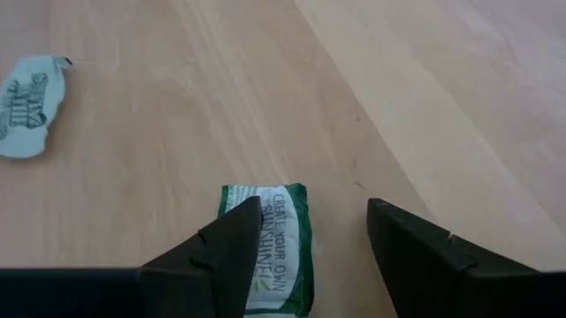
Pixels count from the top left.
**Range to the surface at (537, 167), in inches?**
3.5 inches

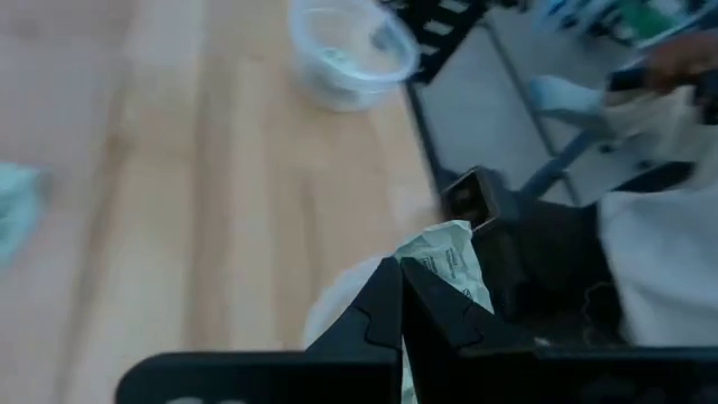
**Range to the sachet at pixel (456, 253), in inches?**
4.5 inches

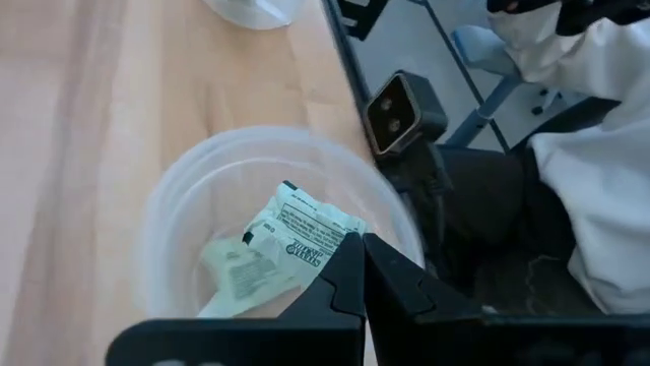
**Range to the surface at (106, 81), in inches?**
7.1 inches

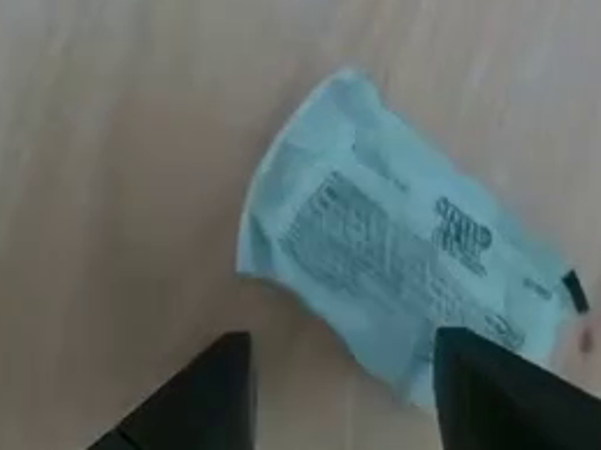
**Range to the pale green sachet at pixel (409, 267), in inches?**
4.7 inches

